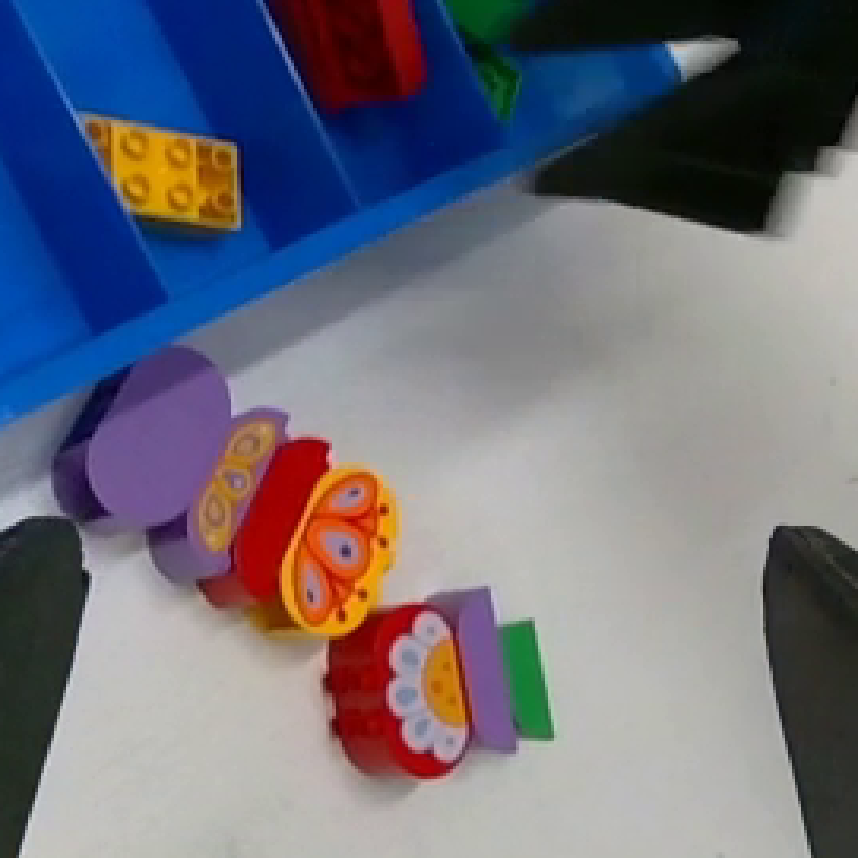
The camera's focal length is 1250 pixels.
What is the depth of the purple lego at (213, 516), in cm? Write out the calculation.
True size ≈ 6.7 cm
Opposite edges: (169, 577), (287, 416)
Apparent size = √((287 - 169)² + (577 - 416)²) = 200 px
Distance from the camera = focal length · true size / apparent size = 1250 · 6.7 / 200 = 41.9 cm
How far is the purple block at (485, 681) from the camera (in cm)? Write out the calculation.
True size ≈ 6.2 cm
Opposite edges: (459, 593), (506, 751)
Apparent size = √((506 - 459)² + (751 - 593)²) = 165 px
Distance from the camera = focal length · true size / apparent size = 1250 · 6.2 / 165 = 47.0 cm
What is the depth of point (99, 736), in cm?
40.3
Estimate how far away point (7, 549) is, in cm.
13.2
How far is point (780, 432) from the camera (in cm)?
66.2
